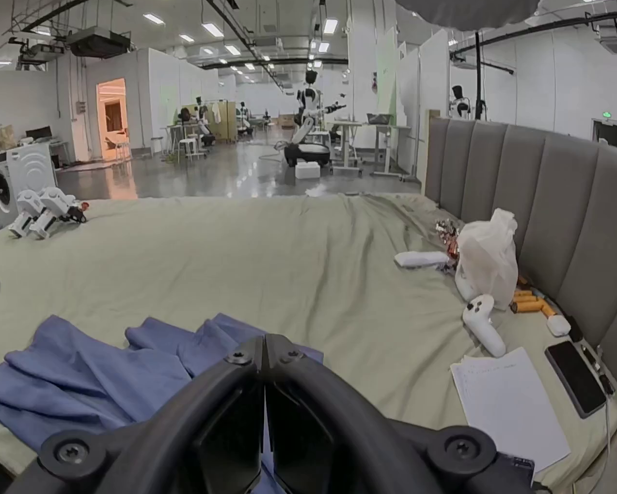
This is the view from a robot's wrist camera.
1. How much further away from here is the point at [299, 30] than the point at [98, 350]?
about 5.604 m
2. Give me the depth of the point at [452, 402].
about 0.316 m
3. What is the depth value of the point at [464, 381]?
about 0.344 m
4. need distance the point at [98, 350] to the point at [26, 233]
about 0.906 m
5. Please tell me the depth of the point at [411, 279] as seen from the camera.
about 0.593 m
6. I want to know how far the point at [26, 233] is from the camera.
about 0.714 m
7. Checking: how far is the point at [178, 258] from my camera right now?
about 0.646 m
